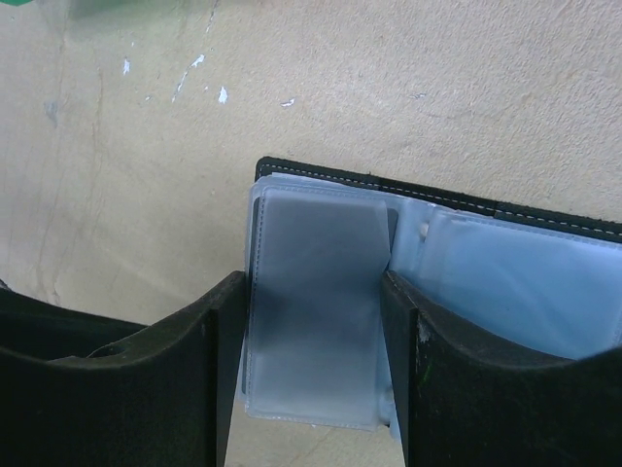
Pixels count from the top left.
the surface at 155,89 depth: 20 cm
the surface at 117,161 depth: 23 cm
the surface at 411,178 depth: 14 cm
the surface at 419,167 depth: 14 cm
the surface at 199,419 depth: 8 cm
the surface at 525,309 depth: 12 cm
